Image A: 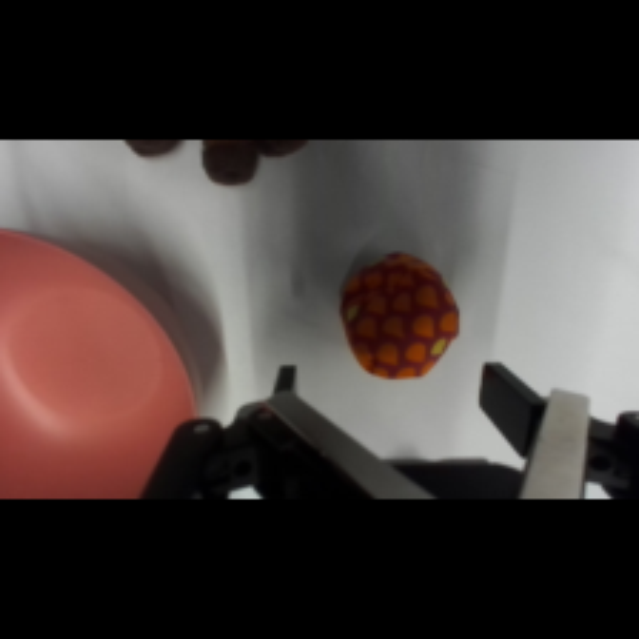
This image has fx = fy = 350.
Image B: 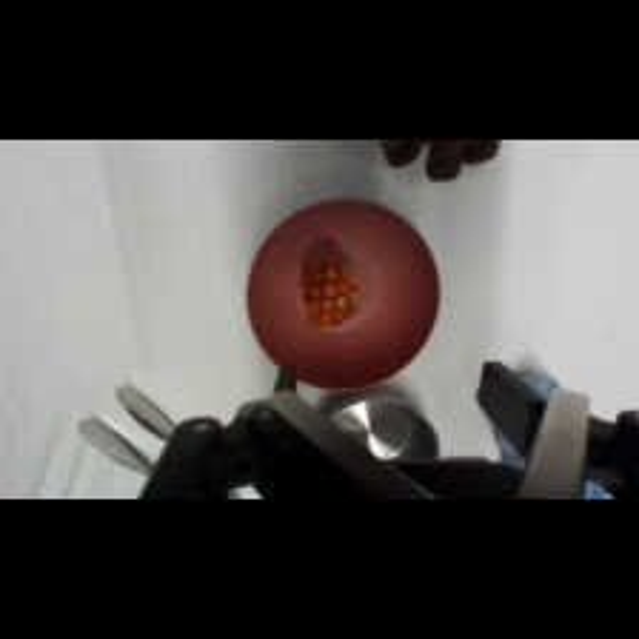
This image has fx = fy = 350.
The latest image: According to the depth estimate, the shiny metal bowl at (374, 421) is 39.7 cm from the camera.
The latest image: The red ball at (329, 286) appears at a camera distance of 35.2 cm.
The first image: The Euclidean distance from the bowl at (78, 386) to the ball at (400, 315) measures 20.7 cm.
